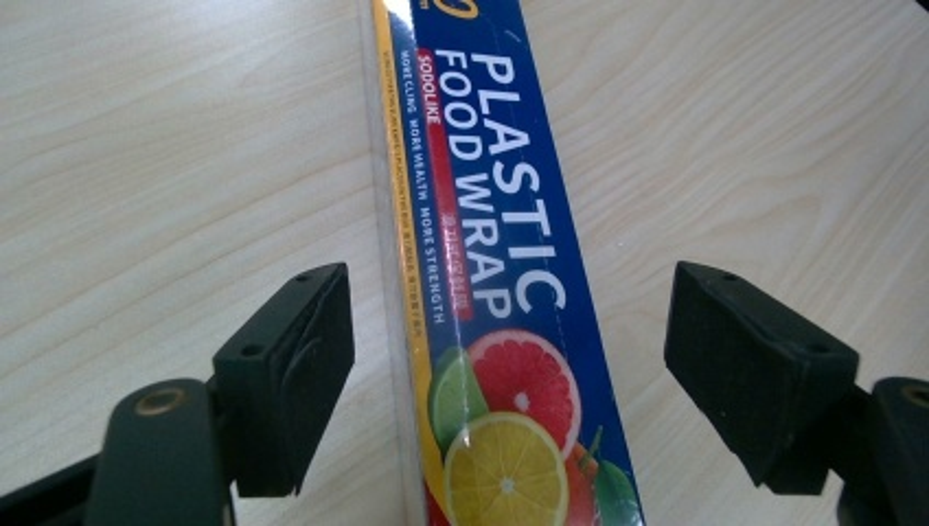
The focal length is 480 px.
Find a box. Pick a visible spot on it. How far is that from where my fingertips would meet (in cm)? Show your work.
Where the fingertips would meet: pixel (505, 294), depth ≈ 11.4 cm
Box: pixel (520, 459), depth ≈ 10.6 cm
Ahead = object depth - fingertip depth = 10.6 - 11.4 = -0.8 cm
Right of the fingertips ≈ 0.3 cm
Down from the fingertips ≈ 3.6 cm
Straight-line distance = √(ahead² + right² + down²) = √((-0.8)² + 0.3² + 3.6²) = 3.7 cm
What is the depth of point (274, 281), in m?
0.163
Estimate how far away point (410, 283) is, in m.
0.116
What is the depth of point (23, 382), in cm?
14.0
